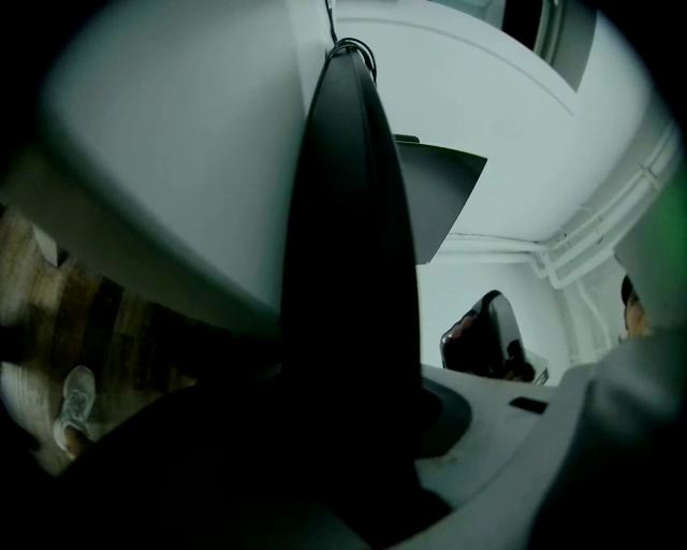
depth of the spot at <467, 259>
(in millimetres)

I'd estimate 1154 millimetres.

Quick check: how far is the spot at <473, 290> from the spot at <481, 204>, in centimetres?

It's about 78.6 centimetres.

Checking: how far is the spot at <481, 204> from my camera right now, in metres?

0.779 metres, roughly.

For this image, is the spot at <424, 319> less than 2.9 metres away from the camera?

Yes.

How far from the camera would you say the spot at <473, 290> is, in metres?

Looks like 1.226 metres.

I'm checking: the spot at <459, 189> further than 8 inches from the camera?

Yes.

